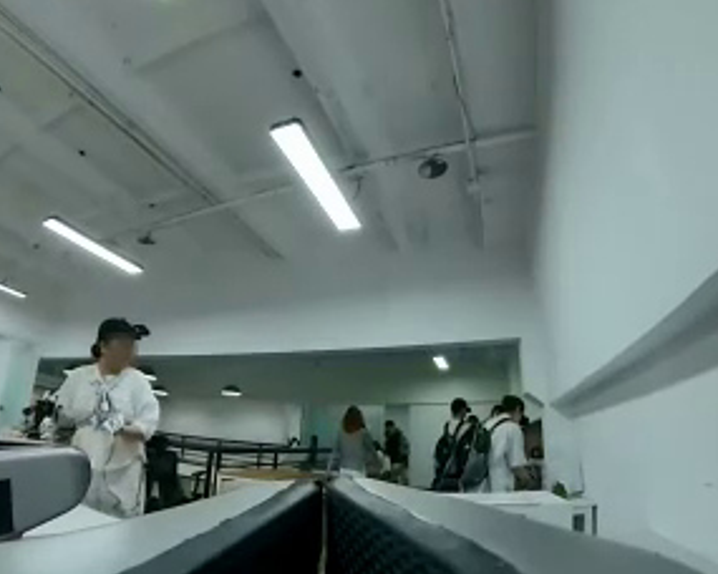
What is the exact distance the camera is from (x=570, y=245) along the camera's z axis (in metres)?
1.968

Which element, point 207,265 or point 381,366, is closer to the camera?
point 207,265

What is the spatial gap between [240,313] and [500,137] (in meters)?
3.510

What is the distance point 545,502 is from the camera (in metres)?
0.900

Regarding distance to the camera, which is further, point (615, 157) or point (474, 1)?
point (474, 1)

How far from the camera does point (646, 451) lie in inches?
54.54

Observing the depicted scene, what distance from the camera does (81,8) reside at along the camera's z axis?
1705 mm

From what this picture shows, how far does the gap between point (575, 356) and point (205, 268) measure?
453.0cm

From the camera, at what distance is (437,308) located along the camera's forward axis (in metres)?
3.780

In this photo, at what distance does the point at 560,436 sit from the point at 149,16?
437.1 centimetres

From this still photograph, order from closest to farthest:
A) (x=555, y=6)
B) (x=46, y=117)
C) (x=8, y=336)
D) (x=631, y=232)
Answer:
(x=631, y=232), (x=555, y=6), (x=46, y=117), (x=8, y=336)

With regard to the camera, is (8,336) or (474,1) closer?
(474,1)

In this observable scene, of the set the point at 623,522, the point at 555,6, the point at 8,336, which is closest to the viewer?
the point at 555,6

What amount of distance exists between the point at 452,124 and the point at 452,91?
289mm

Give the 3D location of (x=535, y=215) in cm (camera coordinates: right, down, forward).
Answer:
(141.5, -57.3, 290.4)

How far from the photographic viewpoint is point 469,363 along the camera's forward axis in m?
5.339

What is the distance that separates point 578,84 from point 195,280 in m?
4.871

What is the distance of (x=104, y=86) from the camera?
2.282 meters

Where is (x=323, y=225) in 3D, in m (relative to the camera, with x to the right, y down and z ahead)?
(-0.376, -0.665, 4.032)

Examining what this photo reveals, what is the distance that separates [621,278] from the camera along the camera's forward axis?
50.34 inches

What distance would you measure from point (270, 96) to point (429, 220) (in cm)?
189.8

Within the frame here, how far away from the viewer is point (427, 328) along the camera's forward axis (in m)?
3.743

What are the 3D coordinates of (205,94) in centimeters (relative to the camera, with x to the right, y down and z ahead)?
(-109.3, -140.0, 244.6)
